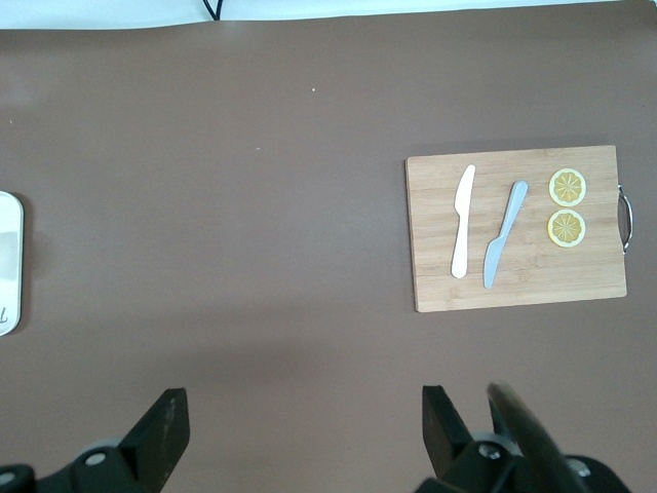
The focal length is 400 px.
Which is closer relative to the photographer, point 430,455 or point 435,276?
point 430,455

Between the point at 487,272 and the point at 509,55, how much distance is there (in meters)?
0.347

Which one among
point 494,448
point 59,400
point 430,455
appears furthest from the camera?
point 59,400

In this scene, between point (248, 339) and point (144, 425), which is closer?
point (144, 425)

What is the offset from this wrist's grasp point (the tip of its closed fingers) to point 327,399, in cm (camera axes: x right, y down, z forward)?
(0.6, 17.1, 44.3)

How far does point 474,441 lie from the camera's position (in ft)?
0.371

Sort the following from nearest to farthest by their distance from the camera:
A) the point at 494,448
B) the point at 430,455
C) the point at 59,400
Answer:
the point at 494,448, the point at 430,455, the point at 59,400

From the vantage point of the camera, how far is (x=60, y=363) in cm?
60.2

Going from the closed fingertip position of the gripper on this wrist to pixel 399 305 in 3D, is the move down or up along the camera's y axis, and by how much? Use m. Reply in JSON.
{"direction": "down", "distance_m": 0.029}

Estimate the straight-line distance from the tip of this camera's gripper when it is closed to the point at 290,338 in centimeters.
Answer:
45.5

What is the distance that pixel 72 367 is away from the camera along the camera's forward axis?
0.602 meters

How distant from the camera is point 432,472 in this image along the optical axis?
60.6 cm

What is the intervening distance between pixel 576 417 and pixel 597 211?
1.060ft

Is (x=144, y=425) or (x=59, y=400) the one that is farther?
(x=59, y=400)

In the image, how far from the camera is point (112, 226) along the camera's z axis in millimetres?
609

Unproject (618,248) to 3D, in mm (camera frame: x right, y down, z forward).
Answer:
(446, 0, 611)

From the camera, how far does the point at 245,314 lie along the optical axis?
0.608 metres

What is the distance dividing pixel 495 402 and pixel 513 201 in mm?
540

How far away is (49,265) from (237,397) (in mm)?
354

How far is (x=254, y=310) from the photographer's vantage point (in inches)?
23.97

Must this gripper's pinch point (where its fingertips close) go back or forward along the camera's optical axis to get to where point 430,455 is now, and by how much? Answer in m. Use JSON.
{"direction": "back", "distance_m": 0.030}

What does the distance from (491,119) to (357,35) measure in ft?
0.816

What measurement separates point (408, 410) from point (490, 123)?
465 mm

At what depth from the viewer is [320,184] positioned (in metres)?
0.616

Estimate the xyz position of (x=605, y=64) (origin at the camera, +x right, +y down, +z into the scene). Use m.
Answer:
(0.437, -0.294, 0.628)

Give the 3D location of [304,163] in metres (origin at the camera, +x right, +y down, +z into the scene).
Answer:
(-0.041, -0.131, 0.616)

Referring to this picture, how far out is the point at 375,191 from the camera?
61.7 centimetres
